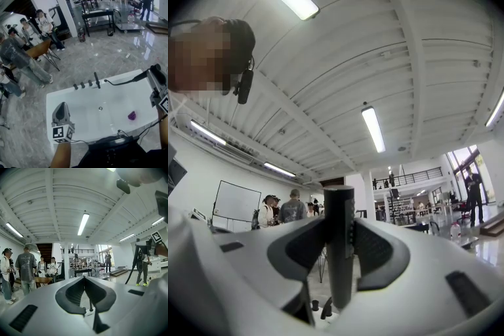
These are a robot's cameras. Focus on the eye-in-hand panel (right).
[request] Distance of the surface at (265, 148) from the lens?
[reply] 8.2 feet
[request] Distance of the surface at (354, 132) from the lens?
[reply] 6.9 feet
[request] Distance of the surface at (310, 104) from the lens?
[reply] 4.8 feet
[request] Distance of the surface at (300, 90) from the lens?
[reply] 4.0 feet
